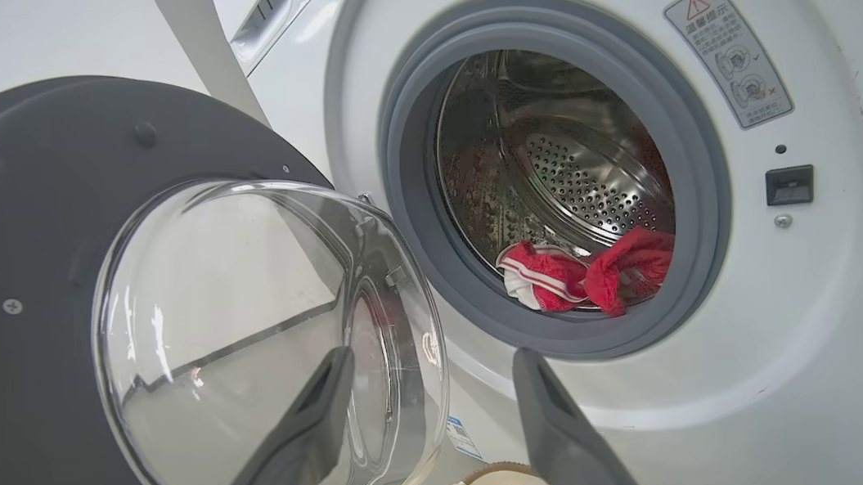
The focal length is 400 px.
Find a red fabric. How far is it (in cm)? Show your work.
Pixel: (549, 268)
Edges: (518, 242), (579, 302)
Apparent span = sqrt((579 - 518)**2 + (302 - 242)**2) = 86 px
Physical span ~ 9.5 cm
Depth = focal length * physical span / apparent span = 400 * 9.5 / 86 = 44.2 cm
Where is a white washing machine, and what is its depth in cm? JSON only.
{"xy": [757, 385], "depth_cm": 28.3}
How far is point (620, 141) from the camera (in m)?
0.530
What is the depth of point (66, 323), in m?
0.164
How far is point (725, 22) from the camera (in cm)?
19.2
